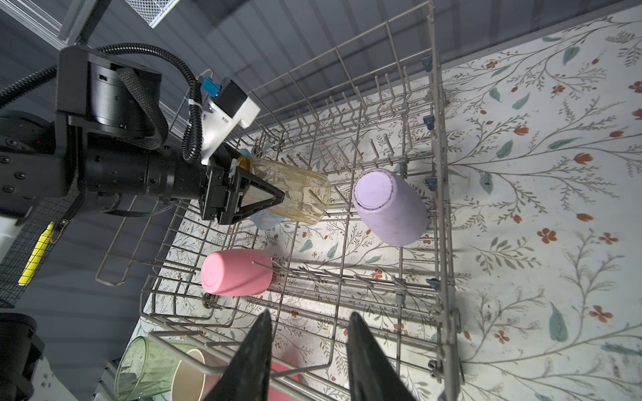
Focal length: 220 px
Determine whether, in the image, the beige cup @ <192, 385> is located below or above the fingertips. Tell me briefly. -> In the image, the beige cup @ <192, 385> is below the fingertips.
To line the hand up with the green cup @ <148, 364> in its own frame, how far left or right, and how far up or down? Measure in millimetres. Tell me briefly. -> Shift 261 millimeters left and 295 millimeters down.
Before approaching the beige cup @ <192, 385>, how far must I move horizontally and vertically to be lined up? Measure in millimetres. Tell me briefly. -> Adjust 193 millimeters left and 330 millimeters down.
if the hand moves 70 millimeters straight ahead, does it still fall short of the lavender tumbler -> Yes
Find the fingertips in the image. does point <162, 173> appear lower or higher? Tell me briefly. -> Point <162, 173> is higher in the image.
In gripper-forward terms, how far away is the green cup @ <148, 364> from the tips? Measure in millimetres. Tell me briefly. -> 144 millimeters forward.
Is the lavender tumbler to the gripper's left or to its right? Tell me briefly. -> Should be right.
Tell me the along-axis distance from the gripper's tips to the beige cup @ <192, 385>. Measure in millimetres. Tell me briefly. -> Still 134 millimeters.
